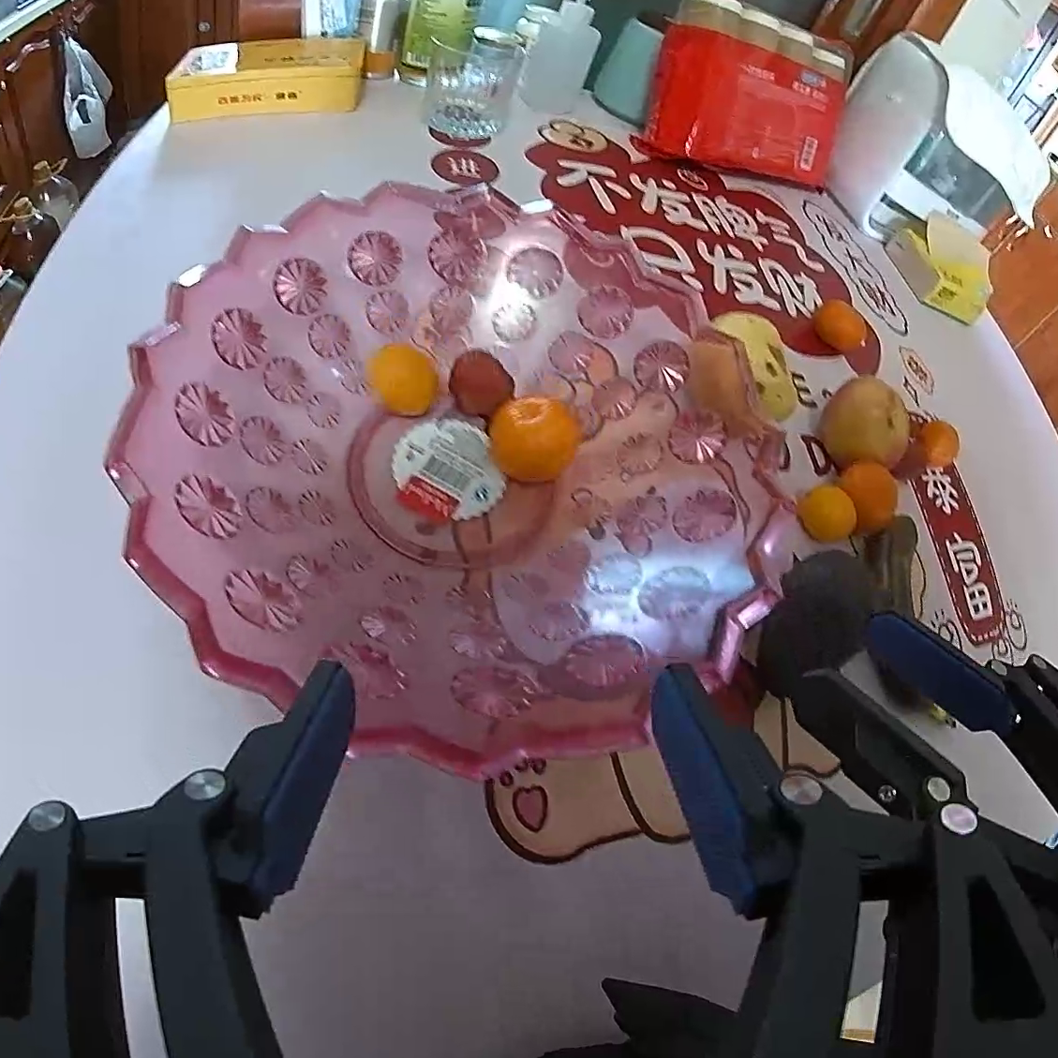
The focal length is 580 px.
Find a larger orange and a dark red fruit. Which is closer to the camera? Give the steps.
Larger orange: pixel (537, 440), depth ≈ 24.4 cm
Dark red fruit: pixel (480, 379), depth ≈ 27.5 cm
Comparison: 24.4 < 27.5
Closer: larger orange
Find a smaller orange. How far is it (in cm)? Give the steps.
Pixel: (405, 376)
Edges: (366, 379), (439, 379)
Apparent size = 439 - 366 = 73 px
Real size ≈ 3.6 cm
Distance from the camera = focal length × real size / apparent size = 580 × 3.6 / 73 = 28.6 cm
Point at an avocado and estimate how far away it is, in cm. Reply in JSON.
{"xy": [824, 610], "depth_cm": 23.3}
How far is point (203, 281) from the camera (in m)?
0.213
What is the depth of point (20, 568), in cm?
20.2
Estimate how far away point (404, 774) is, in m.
0.211
